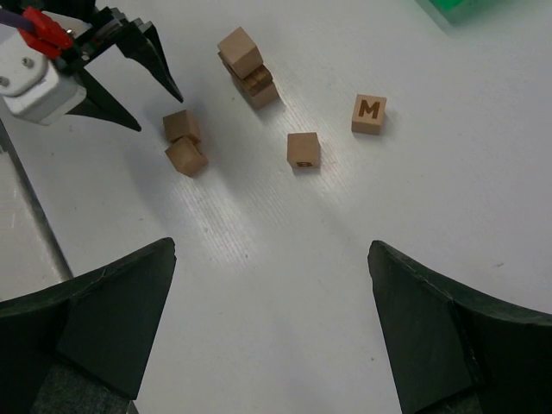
[request] Which side of the plain block at (181, 124), left or right in the image, would need padding to protect it from a sideways knock against the wood block at (368, 116)? Return JSON.
[reply] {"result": "right"}
[request] To drag the plain block at (181, 124) away from the wood block at (368, 116), should I pull it leftward in the picture? Return JSON.
[reply] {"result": "yes"}
